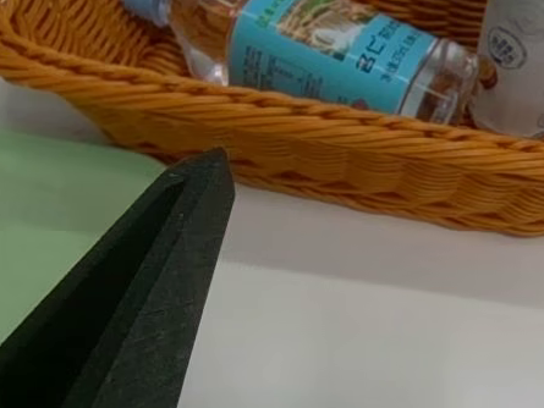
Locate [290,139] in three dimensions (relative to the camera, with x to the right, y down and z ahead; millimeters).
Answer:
(9, -26, 331)

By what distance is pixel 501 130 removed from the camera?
38.7 cm

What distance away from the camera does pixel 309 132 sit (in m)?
0.30

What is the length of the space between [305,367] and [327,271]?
0.05m

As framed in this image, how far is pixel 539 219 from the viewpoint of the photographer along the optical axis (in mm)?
353

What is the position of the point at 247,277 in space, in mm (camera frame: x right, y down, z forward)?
(-9, 32, 360)

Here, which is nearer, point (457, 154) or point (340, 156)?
point (457, 154)

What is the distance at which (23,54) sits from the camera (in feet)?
1.04

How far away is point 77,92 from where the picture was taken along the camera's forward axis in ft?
1.02

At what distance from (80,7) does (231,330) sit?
163 millimetres

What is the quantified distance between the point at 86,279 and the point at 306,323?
0.841ft

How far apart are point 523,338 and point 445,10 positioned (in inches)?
7.97

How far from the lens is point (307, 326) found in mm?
344

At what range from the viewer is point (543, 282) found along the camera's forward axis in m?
0.36

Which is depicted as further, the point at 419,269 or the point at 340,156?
the point at 419,269

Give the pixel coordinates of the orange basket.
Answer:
(361, 160)

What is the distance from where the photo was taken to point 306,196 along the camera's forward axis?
0.39m

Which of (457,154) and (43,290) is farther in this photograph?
(43,290)
